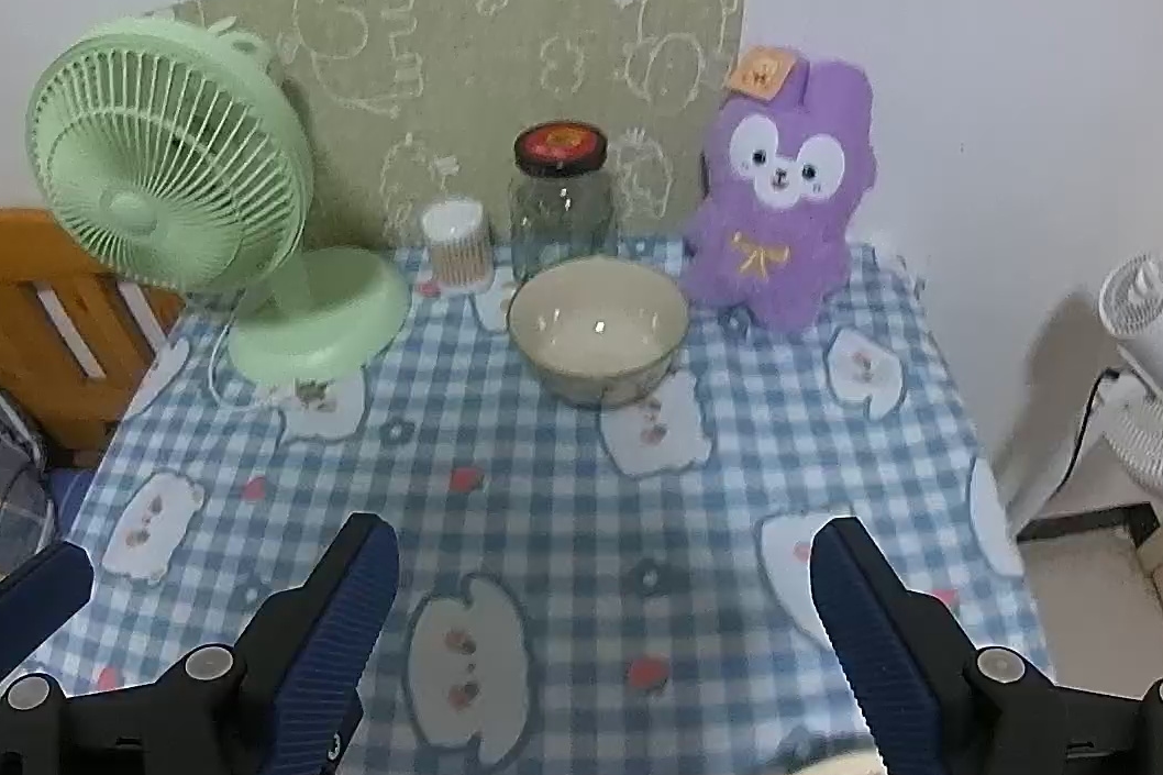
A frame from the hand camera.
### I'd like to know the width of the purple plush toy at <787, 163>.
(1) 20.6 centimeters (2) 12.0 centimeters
2

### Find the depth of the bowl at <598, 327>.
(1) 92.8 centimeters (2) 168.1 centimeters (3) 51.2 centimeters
3

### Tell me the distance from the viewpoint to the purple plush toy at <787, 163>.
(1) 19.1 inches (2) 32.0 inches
1

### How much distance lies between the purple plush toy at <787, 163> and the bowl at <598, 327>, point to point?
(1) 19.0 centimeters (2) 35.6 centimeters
1

